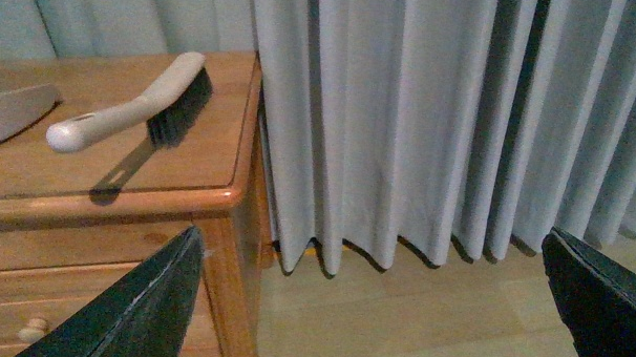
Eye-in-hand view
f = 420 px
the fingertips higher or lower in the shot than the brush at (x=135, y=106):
lower
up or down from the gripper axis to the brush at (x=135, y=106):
down
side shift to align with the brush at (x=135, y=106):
19.4 cm to the left
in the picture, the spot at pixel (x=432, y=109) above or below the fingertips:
above
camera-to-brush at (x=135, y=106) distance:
38.5 cm
